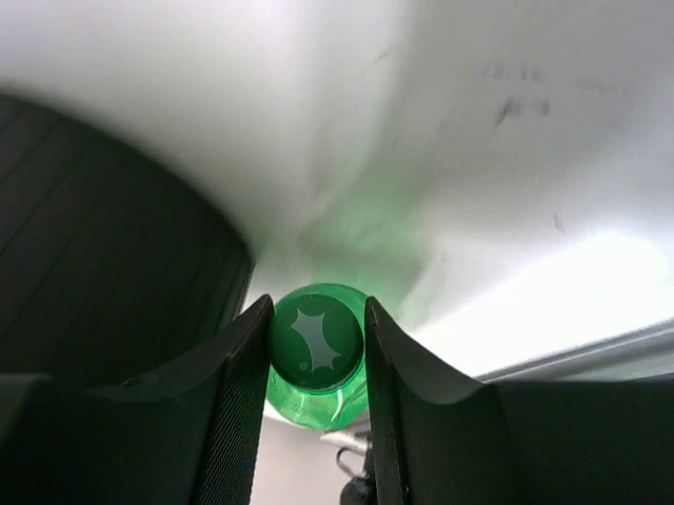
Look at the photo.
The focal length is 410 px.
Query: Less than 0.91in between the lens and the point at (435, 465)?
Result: No
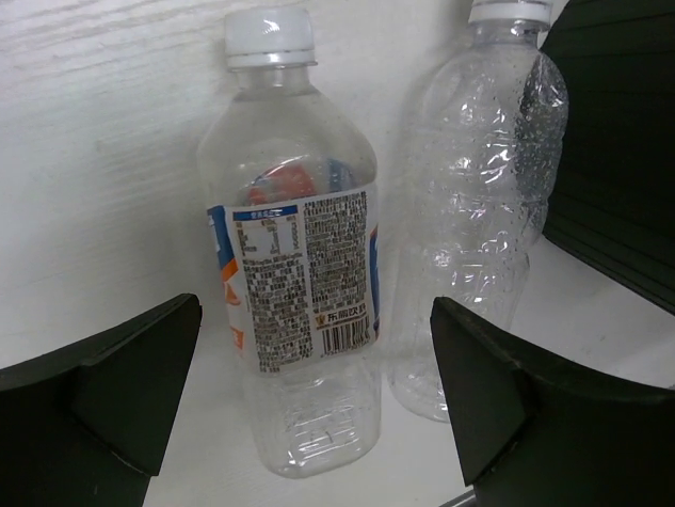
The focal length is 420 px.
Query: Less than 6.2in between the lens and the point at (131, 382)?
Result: Yes
